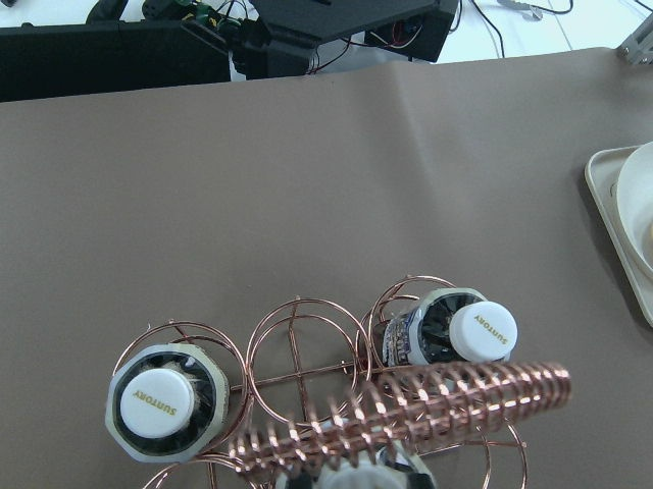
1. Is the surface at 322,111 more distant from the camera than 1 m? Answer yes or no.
no
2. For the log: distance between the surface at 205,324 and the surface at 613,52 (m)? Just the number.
0.611
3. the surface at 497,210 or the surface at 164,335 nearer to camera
surface at 164,335
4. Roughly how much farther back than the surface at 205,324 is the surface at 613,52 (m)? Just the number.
0.183
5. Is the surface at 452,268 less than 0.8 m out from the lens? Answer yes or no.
yes
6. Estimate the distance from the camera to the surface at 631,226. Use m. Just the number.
0.524
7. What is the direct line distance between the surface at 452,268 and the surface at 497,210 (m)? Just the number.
0.089
